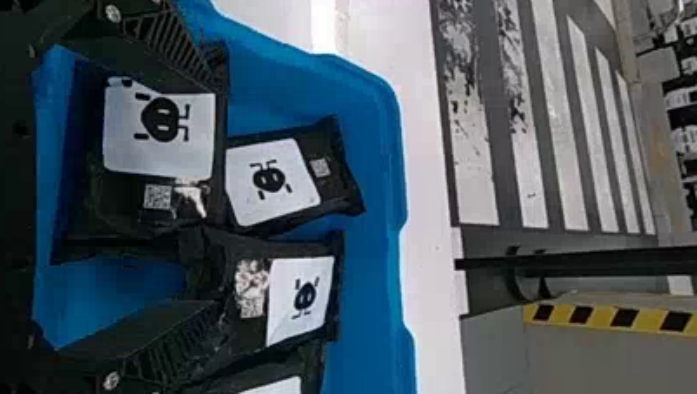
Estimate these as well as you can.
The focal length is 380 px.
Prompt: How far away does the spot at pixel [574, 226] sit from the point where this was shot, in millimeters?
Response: 2964 mm

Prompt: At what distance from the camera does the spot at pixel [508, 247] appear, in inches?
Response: 85.6 in

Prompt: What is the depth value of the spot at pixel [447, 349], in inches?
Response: 16.9 in

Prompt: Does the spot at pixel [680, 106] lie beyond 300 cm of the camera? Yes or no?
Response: yes

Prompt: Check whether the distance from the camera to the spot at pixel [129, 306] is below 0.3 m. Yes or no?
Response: yes

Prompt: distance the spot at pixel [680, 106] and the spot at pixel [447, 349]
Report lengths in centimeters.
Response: 785.1 cm

